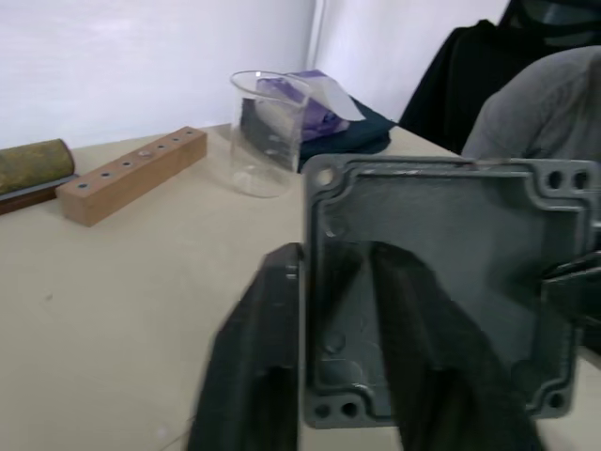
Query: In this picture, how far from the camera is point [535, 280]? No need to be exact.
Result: 4 in
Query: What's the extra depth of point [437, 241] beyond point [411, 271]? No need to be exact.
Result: 1 in
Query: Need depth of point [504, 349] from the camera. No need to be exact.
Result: 4 in
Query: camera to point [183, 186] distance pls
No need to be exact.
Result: 17 in
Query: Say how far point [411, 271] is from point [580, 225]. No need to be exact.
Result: 2 in
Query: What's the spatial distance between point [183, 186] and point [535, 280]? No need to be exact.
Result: 15 in
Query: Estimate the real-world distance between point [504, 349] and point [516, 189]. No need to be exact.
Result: 2 in
